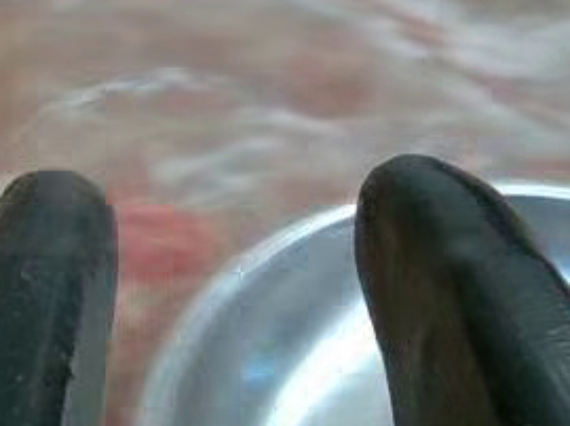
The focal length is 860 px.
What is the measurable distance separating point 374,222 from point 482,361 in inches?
1.42

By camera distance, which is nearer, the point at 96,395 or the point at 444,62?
the point at 96,395

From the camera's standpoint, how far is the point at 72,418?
63mm

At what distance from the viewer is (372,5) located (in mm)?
428

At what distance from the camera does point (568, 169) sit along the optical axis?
0.317 meters

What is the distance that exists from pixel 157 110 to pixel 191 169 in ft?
0.143

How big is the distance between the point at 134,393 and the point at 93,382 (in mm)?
145

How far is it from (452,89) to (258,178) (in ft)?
0.353

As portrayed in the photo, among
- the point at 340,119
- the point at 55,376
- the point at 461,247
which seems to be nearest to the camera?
the point at 55,376

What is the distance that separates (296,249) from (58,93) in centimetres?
16.3

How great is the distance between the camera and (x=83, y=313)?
0.071 metres

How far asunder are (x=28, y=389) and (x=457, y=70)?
33.7cm

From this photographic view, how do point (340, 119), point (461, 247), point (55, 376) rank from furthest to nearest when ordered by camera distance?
1. point (340, 119)
2. point (461, 247)
3. point (55, 376)

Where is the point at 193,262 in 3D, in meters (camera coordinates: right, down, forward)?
(-0.028, 0.015, 0.259)

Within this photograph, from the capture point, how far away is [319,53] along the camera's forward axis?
380mm

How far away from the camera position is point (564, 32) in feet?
1.354

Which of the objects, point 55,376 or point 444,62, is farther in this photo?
point 444,62

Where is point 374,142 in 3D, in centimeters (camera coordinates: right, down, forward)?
(3.2, -2.6, 32.3)

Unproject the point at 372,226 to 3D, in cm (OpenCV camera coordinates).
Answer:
(1.0, 0.2, 10.6)

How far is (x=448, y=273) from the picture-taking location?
0.268 feet

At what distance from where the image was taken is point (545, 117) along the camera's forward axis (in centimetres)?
34.8

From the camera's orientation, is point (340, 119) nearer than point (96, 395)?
No

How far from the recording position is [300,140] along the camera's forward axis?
321mm
